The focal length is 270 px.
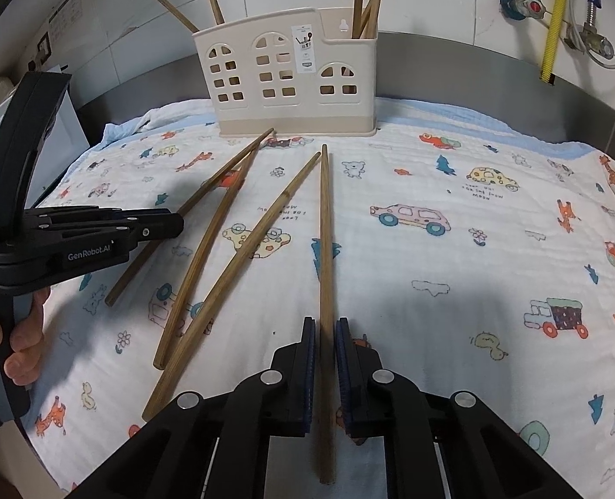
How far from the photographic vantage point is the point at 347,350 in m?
0.09

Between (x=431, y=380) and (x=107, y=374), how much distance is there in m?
0.18

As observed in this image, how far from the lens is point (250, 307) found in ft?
0.46

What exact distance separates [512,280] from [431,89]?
300 millimetres

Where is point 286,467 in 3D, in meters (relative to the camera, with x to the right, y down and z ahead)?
(-0.010, 0.091, 0.085)

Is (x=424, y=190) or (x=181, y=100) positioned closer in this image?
(x=424, y=190)

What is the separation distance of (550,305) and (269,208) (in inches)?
7.96

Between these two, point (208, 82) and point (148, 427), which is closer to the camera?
point (148, 427)

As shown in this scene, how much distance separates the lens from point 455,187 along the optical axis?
7.58 inches

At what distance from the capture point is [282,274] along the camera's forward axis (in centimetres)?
15.2

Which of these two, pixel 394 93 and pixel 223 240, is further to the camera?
pixel 394 93

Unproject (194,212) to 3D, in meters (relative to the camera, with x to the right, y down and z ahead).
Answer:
(-0.092, -0.031, 0.205)

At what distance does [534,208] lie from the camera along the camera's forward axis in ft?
0.55

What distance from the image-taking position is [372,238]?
0.541 feet

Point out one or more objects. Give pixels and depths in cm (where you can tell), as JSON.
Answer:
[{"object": "yellow hose", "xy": [554, 19]}, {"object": "small label", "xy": [308, 48], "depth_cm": 20.0}]

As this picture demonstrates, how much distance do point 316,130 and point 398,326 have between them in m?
0.22

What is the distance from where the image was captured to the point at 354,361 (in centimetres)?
8.8

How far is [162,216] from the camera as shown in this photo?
170 millimetres
